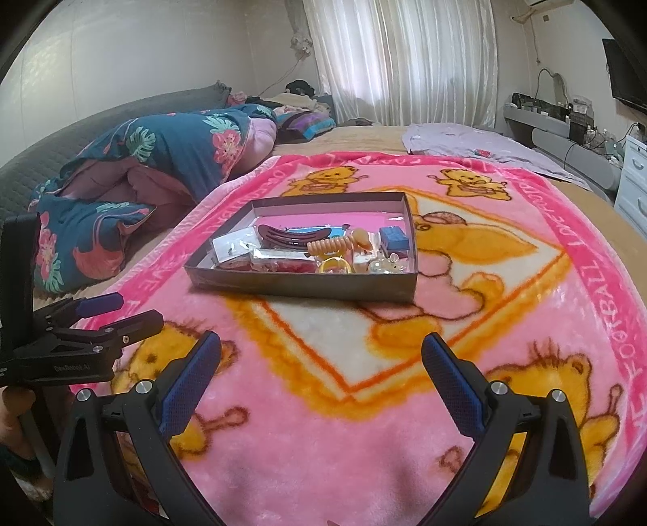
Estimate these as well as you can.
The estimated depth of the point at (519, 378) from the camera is 14.7 cm.
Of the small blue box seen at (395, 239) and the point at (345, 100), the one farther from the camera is the point at (345, 100).
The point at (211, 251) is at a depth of 37.4 cm.
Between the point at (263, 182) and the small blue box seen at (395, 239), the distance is 50.0 cm.
